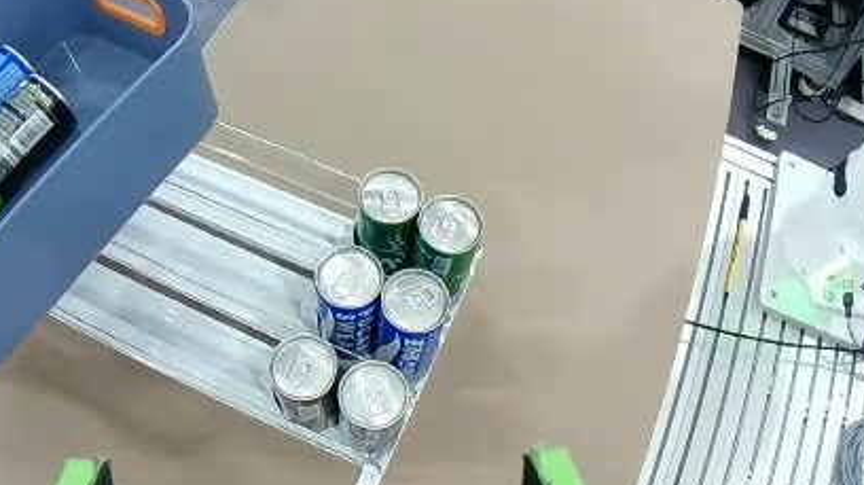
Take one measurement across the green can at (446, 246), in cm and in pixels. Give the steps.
Physical size ≈ 4.8 cm
Edge pixels: (415, 243), (476, 249)
Size in pixels = √((476 - 415)² + (249 - 243)²) = 61 px
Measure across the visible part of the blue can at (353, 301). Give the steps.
Physical size ≈ 4.4 cm
Edge pixels: (318, 301), (378, 301)
Size in pixels = 378 - 318 = 60 px
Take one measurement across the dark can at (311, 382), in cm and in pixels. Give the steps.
Physical size ≈ 4.7 cm
Edge pixels: (271, 381), (335, 384)
Size in pixels = √((335 - 271)² + (384 - 381)²) = 64 px
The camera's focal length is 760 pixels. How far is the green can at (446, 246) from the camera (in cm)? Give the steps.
Depth = focal length · physical size / size in pixels = 760 · 4.8 / 61 = 59.8 cm
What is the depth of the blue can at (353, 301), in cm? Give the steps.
Depth = focal length · physical size / size in pixels = 760 · 4.4 / 60 = 55.7 cm
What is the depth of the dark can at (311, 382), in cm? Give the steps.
Depth = focal length · physical size / size in pixels = 760 · 4.7 / 64 = 55.8 cm
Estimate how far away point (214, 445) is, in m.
0.654
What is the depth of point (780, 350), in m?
0.811
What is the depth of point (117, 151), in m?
0.461
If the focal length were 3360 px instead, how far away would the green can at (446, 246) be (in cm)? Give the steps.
Depth = focal length · physical size / size in pixels = 3360 · 4.8 / 61 = 264.4 cm
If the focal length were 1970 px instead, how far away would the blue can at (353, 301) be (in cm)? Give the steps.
Depth = focal length · physical size / size in pixels = 1970 · 4.4 / 60 = 144.5 cm
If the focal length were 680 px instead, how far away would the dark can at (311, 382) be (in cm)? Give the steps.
Depth = focal length · physical size / size in pixels = 680 · 4.7 / 64 = 49.9 cm
